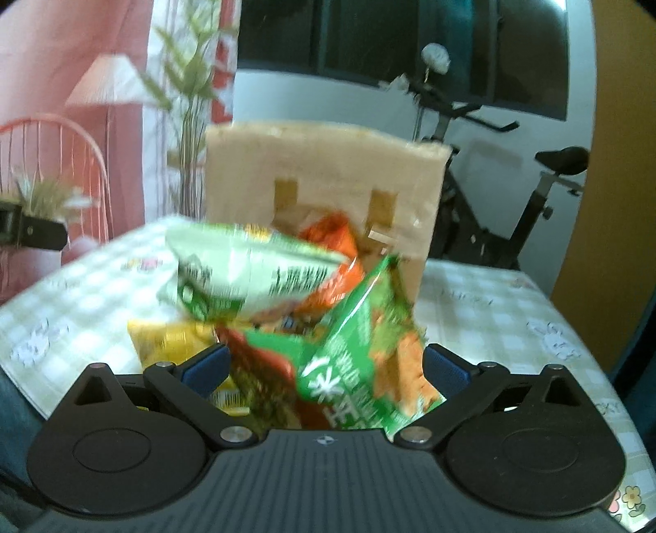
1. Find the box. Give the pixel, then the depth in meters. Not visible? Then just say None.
(324, 180), 0.319 m
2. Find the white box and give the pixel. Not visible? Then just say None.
None
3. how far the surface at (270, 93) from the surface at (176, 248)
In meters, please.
around 1.226 m
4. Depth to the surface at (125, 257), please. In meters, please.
around 0.482 m
